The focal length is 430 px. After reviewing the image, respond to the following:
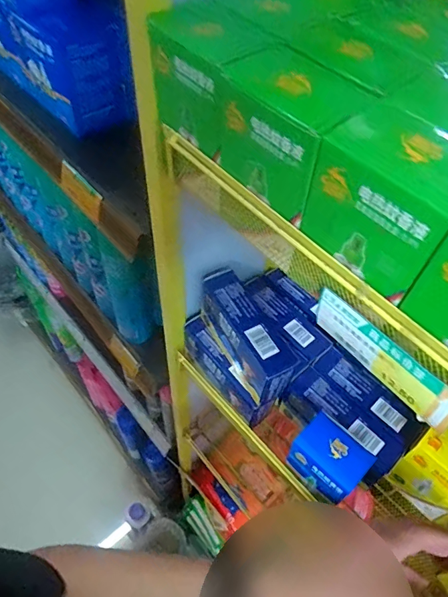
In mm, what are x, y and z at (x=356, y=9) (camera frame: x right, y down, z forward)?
(80, -176, 259)

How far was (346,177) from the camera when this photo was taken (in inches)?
7.53

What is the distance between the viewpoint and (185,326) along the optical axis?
1.740ft

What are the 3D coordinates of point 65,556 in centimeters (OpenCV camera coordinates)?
(-13.4, 21.9, 36.5)

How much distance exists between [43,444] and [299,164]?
157.8cm

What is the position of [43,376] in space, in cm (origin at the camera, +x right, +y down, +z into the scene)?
(-58.5, 25.3, 139.6)

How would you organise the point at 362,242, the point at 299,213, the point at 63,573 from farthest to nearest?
the point at 63,573, the point at 299,213, the point at 362,242

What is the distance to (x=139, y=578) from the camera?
376 mm

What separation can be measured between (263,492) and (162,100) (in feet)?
2.875

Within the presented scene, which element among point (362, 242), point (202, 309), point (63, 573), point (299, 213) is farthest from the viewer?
point (202, 309)

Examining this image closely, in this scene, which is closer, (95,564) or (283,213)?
(283,213)

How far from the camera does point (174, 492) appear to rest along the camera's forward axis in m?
1.300

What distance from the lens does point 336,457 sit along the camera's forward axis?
40.1cm

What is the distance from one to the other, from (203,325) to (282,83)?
348mm

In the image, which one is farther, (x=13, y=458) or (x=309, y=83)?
(x=13, y=458)

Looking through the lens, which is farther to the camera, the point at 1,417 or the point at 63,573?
the point at 1,417

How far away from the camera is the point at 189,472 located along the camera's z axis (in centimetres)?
105.2

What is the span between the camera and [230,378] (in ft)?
1.632

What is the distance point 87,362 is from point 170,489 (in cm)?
46.0

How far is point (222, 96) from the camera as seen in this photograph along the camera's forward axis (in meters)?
0.226

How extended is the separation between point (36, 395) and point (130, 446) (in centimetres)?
38.8

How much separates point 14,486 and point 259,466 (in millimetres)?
1032

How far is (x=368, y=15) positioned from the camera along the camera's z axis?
10.03 inches
